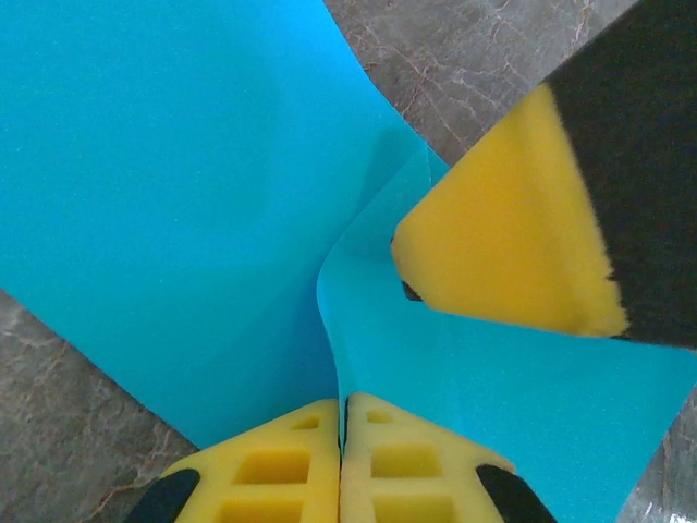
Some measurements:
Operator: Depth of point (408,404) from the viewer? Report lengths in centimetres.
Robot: 10.2 cm
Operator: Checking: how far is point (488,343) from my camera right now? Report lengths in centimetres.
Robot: 11.5 cm
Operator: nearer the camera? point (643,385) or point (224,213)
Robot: point (224,213)
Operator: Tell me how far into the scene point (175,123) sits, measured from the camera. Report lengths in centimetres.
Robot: 9.2 cm
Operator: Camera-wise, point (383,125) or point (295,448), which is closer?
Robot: point (295,448)
